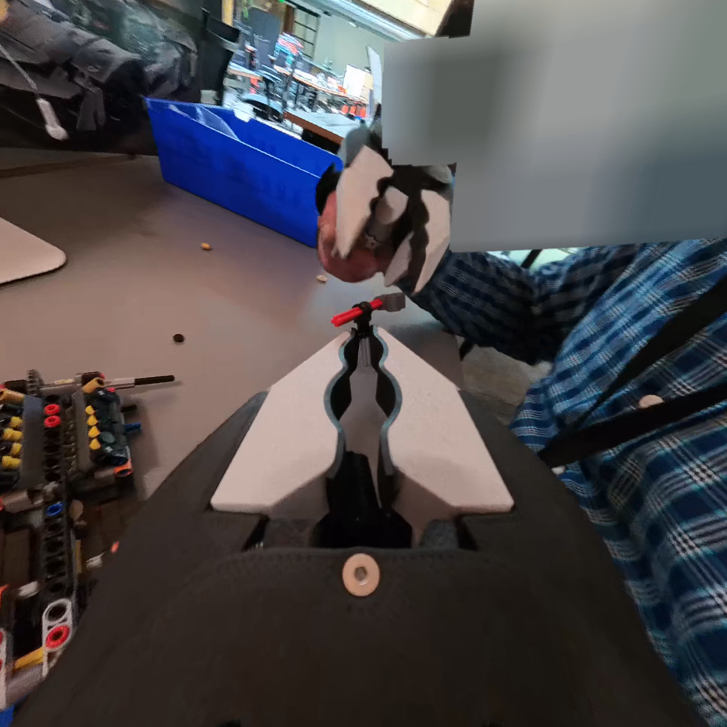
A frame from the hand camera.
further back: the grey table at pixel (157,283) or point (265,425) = the grey table at pixel (157,283)
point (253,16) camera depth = 475.1 cm
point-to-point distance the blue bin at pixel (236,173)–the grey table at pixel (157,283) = 24.2 cm
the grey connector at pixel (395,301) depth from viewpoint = 15.6 cm
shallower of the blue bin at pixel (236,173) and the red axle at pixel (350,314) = the red axle
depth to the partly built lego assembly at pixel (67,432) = 16.5 cm
